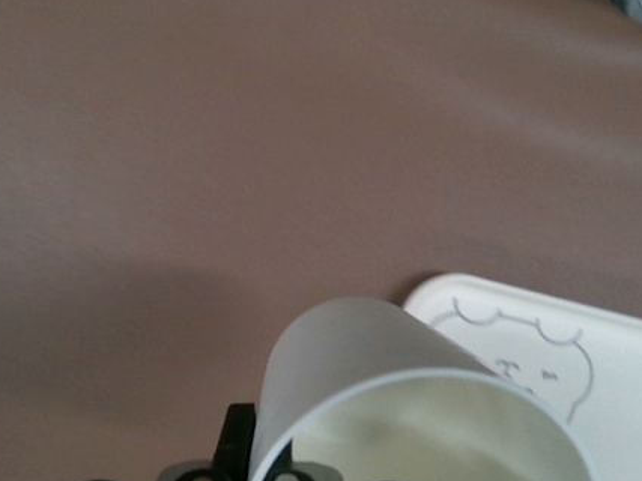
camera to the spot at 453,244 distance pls About 13.1 in
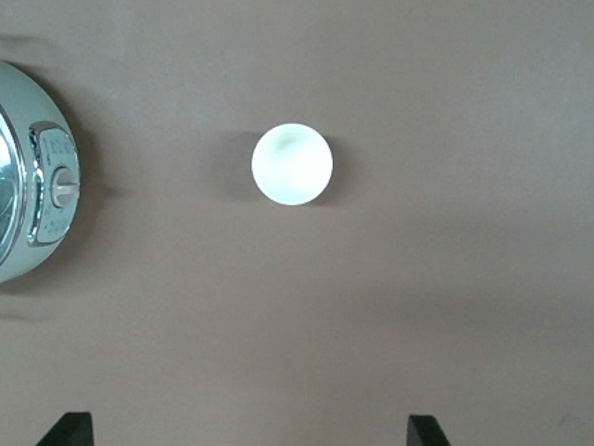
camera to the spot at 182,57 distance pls About 22.8 in
